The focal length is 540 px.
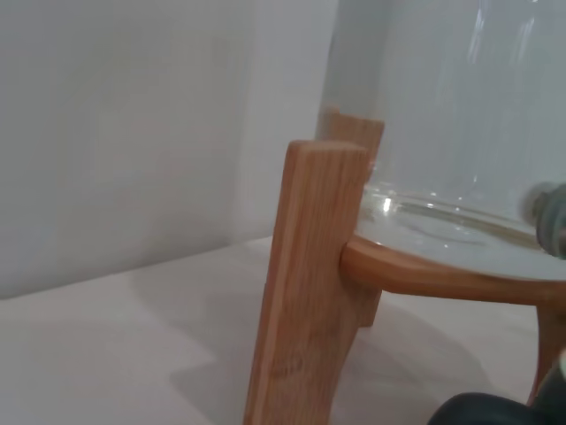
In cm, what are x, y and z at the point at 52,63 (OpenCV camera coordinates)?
(-13.1, -8.9, 31.8)

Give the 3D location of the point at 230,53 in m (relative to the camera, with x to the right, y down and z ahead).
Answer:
(-0.035, -0.122, 0.409)

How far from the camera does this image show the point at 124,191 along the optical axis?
387mm

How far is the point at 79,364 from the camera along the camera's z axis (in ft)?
0.975

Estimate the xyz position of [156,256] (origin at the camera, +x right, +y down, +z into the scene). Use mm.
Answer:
(-96, 33, 433)

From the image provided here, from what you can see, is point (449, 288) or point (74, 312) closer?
point (449, 288)

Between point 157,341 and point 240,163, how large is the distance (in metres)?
0.186

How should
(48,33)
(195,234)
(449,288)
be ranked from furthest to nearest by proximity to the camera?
(195,234) > (48,33) > (449,288)

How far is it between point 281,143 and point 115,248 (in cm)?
17.9

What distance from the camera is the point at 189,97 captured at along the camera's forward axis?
15.65 inches

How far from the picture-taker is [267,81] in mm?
450

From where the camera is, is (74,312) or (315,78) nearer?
(74,312)

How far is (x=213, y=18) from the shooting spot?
38.6 cm

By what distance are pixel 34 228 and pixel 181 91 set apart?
0.451 ft

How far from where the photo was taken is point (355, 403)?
0.302 m

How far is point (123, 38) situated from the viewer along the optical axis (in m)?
0.343

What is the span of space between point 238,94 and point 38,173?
166 millimetres

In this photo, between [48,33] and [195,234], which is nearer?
[48,33]

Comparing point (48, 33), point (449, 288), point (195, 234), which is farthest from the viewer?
point (195, 234)

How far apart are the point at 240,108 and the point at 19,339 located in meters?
0.235

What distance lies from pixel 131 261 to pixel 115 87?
0.444ft

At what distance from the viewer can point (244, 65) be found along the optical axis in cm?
42.4

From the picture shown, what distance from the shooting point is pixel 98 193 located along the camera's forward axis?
37.2 centimetres
